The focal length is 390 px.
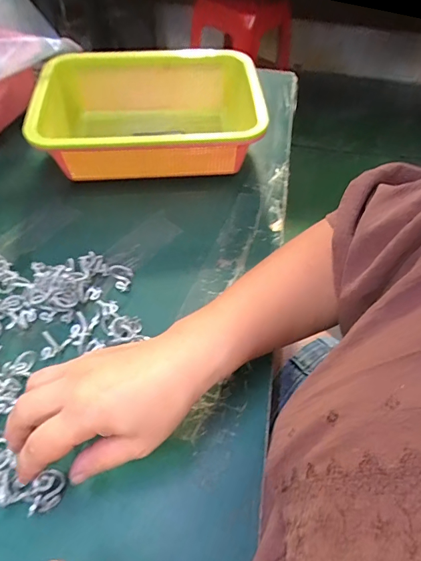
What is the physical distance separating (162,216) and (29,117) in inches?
6.88

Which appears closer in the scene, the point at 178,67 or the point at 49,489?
the point at 49,489

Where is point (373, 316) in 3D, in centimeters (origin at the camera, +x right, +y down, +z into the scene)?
(9.8, 2.1, 23.5)

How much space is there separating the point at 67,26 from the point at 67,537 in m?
1.849

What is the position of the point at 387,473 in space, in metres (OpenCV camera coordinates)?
(0.080, 0.087, 0.176)

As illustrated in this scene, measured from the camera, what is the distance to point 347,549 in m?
0.177

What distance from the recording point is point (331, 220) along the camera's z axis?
32.7 centimetres

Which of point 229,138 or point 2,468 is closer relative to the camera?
point 2,468

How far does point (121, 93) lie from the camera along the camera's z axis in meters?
0.547

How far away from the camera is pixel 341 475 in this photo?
19.1 centimetres

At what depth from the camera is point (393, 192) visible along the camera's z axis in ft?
0.978

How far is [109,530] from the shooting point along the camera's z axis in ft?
0.941

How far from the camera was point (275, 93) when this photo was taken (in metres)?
0.608

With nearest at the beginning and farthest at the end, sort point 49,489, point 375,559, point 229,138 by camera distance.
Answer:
point 375,559 → point 49,489 → point 229,138

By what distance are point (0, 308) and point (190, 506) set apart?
0.243 meters

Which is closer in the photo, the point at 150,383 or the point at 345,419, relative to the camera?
the point at 345,419

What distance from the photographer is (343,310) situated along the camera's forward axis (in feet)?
0.992

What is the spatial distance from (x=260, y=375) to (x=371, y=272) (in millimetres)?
137

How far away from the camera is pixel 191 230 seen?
0.441 m

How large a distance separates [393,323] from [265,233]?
0.245 meters

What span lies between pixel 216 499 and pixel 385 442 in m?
0.163

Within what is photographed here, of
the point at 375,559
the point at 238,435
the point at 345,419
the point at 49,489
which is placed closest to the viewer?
the point at 375,559

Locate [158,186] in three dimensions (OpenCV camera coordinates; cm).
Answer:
(-6.4, -11.6, 48.2)
